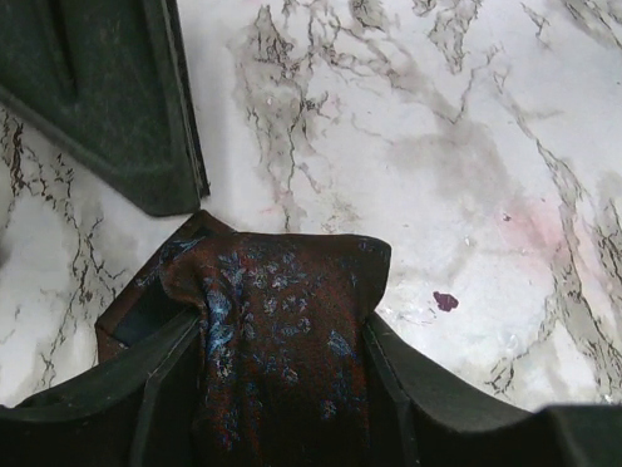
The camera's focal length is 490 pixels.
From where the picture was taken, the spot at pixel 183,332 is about 0.11 meters away.
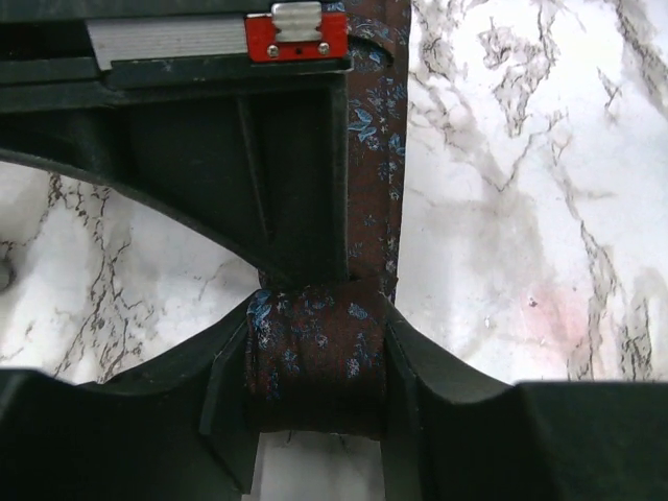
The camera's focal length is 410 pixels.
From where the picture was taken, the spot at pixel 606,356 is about 0.16 meters away.
